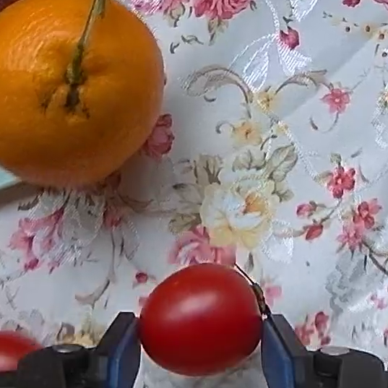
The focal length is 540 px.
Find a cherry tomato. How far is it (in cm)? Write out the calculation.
Position in the image: (200, 319)
Opposite edges: (168, 276), (234, 366)
Size in the image = √((234 - 168)² + (366 - 276)²) = 112 px
Physical size ≈ 2.9 cm
Depth = focal length · physical size / size in the image = 540 · 2.9 / 112 = 14.0 cm
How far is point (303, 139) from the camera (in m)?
0.209
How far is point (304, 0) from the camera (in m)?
0.214
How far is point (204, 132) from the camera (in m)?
0.212
